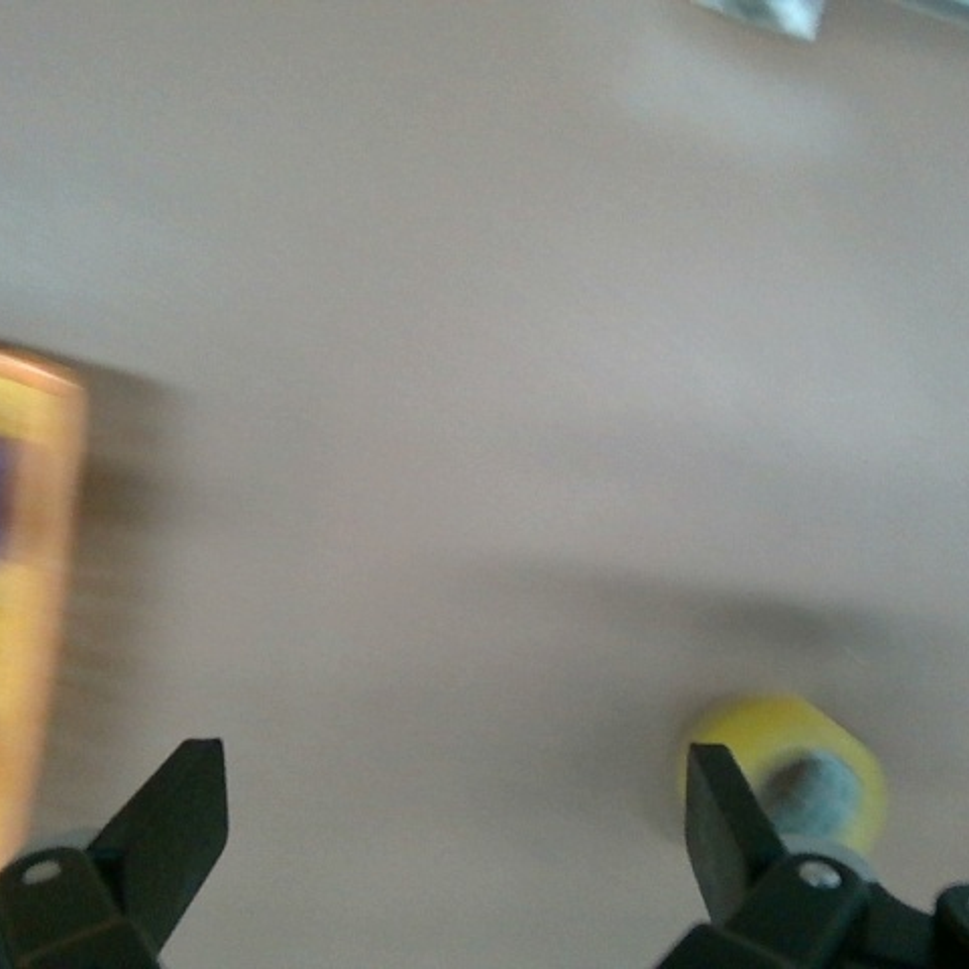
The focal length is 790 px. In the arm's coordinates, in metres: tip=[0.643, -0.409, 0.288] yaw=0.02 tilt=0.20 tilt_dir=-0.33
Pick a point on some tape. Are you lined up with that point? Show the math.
Tape: at (814, 778)
Going straight down, the gripper lands at: (390, 524)
Offset right in the image ≈ 0.252 m
Offset up in the image ≈ -0.166 m
Image right, in the arm's axes = (cos(yaw), sin(yaw)) = (cos(0.02), sin(0.02)) = (1.000, 0.020)
Image up, in the arm's axes = (-sin(yaw), cos(yaw)) = (-0.020, 1.000)
Move = offset right · image right + offset up · image up = 0.252 · (1.000, 0.020) + (-0.166) · (-0.020, 1.000) = (0.255, -0.161) m
Target = tip + move = (0.643, -0.409) + (0.255, -0.161) = (0.898, -0.570) m
Length of the move = √(0.255² + (-0.161)²) = 0.302 m
Lined up (within 0.02 m)? 0.302 ≥ 0.02, so no
